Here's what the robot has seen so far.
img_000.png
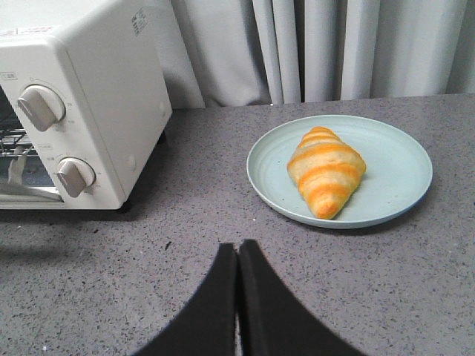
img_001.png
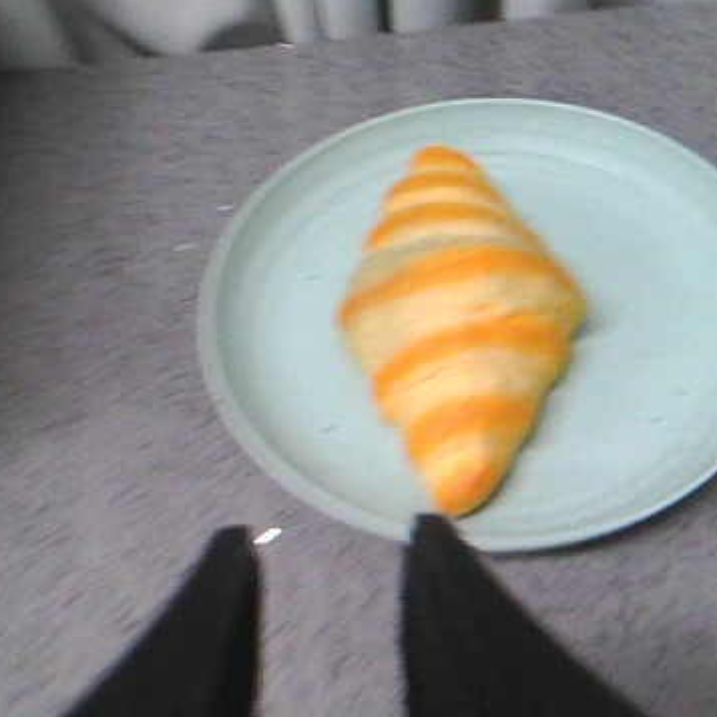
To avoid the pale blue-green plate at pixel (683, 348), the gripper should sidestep left.
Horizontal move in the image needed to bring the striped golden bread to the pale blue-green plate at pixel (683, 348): right.
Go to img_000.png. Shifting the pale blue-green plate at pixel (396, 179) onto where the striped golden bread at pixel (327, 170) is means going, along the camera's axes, 8.3 cm left, 1.1 cm up and 2.9 cm back.
